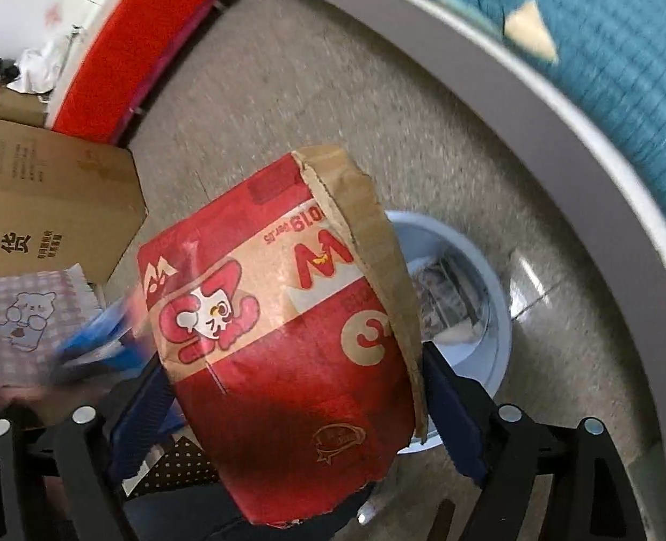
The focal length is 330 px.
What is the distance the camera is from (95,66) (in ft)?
2.29

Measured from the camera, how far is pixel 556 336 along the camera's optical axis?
0.44 metres

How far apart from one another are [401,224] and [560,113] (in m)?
0.20

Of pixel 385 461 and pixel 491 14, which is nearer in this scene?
pixel 385 461

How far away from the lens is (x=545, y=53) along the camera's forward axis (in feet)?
0.36

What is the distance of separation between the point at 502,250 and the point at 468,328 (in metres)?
0.14

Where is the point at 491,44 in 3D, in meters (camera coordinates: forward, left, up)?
(0.135, -0.091, 0.121)

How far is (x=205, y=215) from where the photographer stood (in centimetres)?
10.1

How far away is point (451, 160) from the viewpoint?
531 millimetres

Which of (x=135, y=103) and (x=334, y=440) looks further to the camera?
(x=135, y=103)

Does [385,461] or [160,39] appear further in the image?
[160,39]

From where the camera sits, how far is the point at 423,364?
0.339 feet

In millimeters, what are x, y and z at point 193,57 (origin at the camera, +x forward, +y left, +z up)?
(895, 464, 738)

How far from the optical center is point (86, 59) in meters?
0.66

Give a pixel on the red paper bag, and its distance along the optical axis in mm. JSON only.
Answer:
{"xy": [291, 336], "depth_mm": 90}

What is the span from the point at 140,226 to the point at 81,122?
456 millimetres

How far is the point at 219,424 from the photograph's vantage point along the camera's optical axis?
9.1cm

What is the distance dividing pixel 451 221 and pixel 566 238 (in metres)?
0.20
